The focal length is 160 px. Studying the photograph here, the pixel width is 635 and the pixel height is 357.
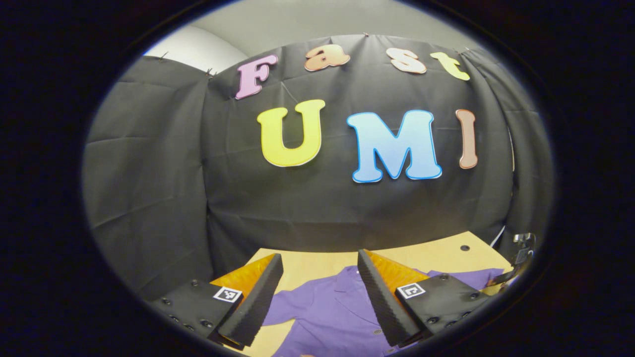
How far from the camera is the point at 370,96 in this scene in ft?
1.887

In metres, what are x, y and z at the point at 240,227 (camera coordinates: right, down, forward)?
(-0.451, 0.301, 0.816)

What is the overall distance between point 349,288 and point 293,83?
1.064 metres

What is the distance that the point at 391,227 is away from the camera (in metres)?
0.633

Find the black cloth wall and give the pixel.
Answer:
(163, 198)

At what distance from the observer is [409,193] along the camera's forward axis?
60.1 centimetres

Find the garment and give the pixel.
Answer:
(327,312)

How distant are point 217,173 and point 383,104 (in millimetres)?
969

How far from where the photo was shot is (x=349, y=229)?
669 mm

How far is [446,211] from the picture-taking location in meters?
0.563

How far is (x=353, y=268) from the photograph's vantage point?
53.0 centimetres

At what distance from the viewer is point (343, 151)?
63.8 centimetres

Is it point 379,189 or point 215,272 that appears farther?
point 215,272

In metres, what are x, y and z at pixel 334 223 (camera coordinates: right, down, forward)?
(0.074, 0.208, 0.679)

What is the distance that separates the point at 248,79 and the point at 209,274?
4.913 feet

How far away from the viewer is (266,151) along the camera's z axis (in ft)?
2.353

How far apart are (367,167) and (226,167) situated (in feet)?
2.424

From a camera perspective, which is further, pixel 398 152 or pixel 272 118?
pixel 272 118

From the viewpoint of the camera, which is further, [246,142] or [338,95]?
[246,142]
